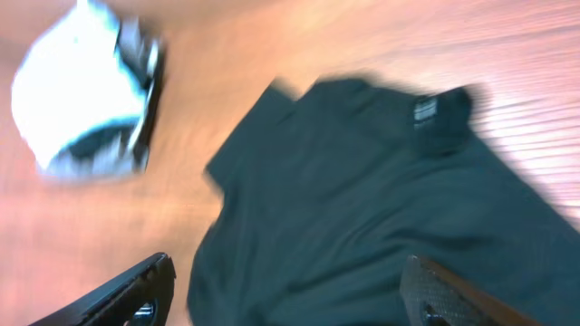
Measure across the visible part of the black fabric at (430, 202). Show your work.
Physical span ≈ 42.3 cm
Edge pixels: (224, 202), (544, 202)
Apparent span = 544 - 224 = 320 px
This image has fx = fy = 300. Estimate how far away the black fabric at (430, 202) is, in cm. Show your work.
Distance from the camera = focal length · physical span / apparent span = 300 · 42.3 / 320 = 39.7 cm
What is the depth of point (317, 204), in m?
0.42
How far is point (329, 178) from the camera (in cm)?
42.7
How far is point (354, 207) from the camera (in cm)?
40.1
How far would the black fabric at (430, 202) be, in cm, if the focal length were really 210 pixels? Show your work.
Distance from the camera = focal length · physical span / apparent span = 210 · 42.3 / 320 = 27.8 cm
